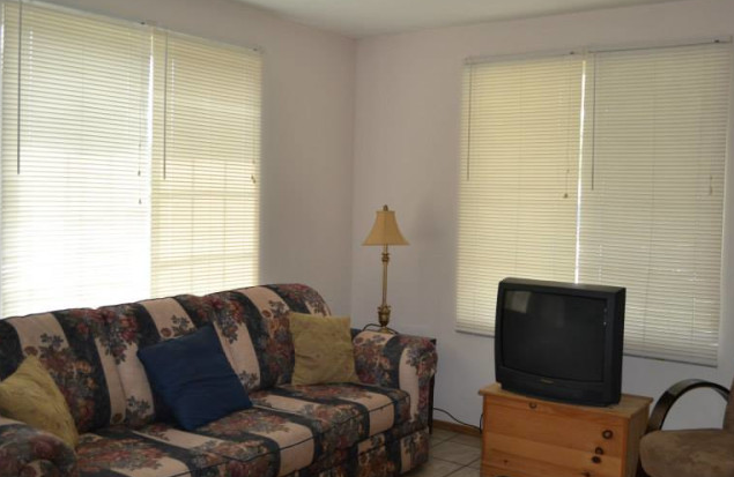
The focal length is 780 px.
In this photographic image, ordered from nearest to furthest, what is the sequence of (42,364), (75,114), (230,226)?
(42,364) < (75,114) < (230,226)

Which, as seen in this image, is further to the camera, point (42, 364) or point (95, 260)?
point (95, 260)

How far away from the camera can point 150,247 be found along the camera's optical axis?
3956mm

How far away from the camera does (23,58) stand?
3.38 metres

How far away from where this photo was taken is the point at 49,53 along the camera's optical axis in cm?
347

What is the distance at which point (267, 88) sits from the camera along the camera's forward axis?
4.61 m

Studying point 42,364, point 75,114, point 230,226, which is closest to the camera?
point 42,364

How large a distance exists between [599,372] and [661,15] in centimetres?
193

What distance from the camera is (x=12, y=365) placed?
2.95 metres

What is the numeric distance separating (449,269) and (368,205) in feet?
2.46

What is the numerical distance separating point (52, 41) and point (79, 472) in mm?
1946

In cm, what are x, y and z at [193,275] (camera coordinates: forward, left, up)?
(421, 93, -20)

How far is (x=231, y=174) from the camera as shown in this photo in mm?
4406

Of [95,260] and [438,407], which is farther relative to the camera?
[438,407]

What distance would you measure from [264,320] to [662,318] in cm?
211

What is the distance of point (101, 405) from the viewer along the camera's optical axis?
125 inches

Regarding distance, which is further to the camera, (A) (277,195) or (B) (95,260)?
(A) (277,195)

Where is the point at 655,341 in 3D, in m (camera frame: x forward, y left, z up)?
(4.15, -1.55, -0.55)

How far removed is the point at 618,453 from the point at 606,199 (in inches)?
55.1

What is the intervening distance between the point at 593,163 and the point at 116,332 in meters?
2.66

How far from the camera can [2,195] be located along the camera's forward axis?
10.9ft

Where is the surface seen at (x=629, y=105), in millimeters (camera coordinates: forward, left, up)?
(4206, -1431, 725)

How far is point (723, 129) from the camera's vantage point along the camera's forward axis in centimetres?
395
